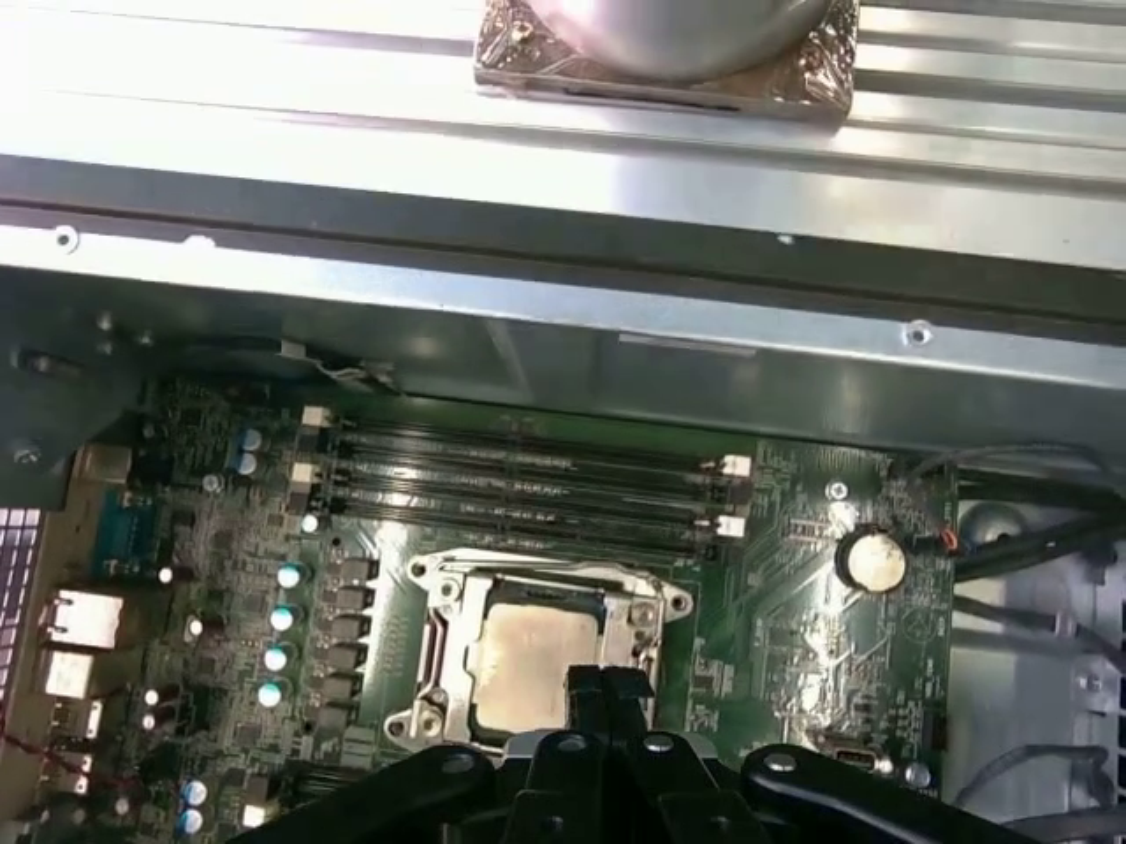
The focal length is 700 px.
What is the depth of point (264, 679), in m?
0.254
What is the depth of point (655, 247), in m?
0.111
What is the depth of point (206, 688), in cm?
25.5
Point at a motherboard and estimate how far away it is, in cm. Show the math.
Pixel: (373, 579)
Edge pixels: (147, 611), (946, 655)
Span in pixels = √((946 - 147)² + (655 - 611)²) = 800 px
Physical span ≈ 28.9 cm
Depth = focal length · physical span / span in pixels = 700 · 28.9 / 800 = 25.3 cm
